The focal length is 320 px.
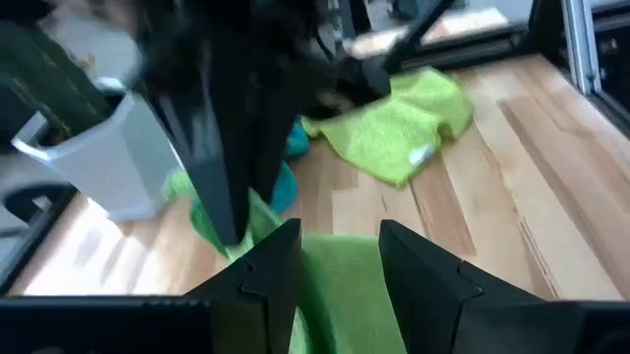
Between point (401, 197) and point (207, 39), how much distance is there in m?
0.28

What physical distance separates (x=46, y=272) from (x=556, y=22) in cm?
73.3

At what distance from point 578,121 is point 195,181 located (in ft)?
1.37

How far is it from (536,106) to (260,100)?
397 millimetres

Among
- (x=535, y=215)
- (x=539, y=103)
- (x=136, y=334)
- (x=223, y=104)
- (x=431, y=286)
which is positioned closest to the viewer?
(x=136, y=334)

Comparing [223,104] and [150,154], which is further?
[150,154]

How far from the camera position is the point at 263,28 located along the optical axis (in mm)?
118

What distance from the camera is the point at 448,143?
1.251 feet

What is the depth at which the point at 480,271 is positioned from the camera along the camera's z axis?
0.07 meters

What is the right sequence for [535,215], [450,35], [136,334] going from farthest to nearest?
1. [450,35]
2. [535,215]
3. [136,334]

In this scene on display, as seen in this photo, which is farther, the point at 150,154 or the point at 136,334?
the point at 150,154

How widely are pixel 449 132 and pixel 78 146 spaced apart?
411 millimetres

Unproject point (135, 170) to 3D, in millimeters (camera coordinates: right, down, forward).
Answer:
(-216, -11, 375)

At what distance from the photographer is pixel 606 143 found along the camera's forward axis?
32.7cm

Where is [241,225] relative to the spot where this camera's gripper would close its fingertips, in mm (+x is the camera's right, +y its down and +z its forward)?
(-38, -2, 8)

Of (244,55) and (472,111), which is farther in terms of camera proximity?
(472,111)

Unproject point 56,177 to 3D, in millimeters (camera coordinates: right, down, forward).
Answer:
(-407, -4, 491)

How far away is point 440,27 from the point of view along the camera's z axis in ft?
1.81

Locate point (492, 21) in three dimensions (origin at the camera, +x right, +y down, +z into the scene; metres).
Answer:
(0.291, -0.265, 0.525)

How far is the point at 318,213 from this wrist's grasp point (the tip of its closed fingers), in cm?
25.3

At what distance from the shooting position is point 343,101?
0.14 meters

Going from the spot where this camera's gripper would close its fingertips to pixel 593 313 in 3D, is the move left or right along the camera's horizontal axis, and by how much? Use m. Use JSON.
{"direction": "right", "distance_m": 0.021}

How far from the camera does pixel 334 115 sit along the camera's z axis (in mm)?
147

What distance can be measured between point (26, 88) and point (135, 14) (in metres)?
0.29

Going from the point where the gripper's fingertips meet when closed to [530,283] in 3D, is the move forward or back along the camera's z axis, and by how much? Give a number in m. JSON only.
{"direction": "forward", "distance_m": 0.147}

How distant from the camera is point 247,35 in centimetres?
11.5

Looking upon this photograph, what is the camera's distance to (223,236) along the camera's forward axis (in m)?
0.12
